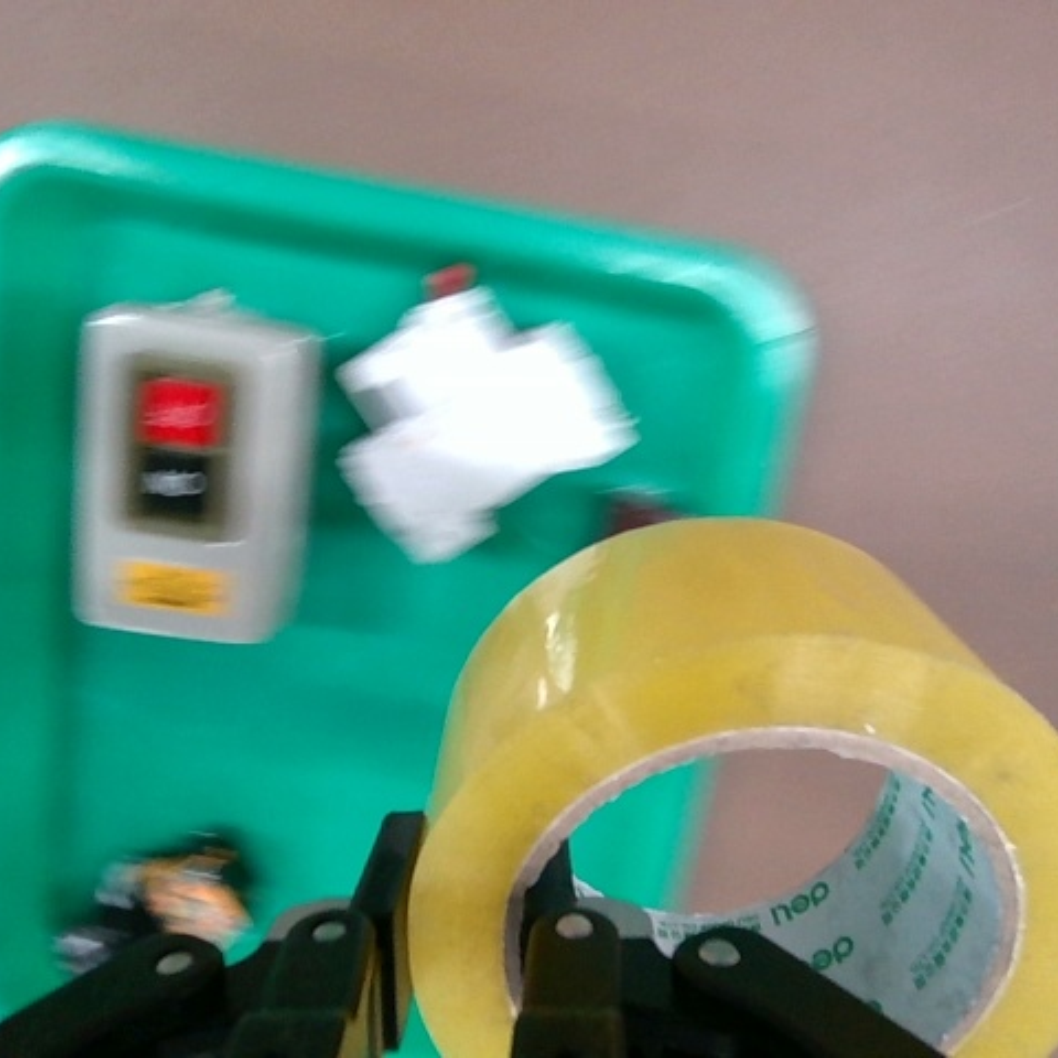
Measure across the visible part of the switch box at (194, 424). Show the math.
Real span: about 9.9 cm
Edge pixels: (179, 635), (204, 306)
Span in the image = sqrt((204 - 179)^2 + (635 - 306)^2) = 330 px
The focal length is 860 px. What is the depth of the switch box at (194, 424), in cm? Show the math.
Depth = focal length * real span / span in the image = 860 * 9.9 / 330 = 25.8 cm
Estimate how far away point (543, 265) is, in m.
0.269
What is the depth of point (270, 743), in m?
0.326
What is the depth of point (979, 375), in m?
0.305
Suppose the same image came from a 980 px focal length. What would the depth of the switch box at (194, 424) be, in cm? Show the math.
Depth = focal length * real span / span in the image = 980 * 9.9 / 330 = 29.4 cm
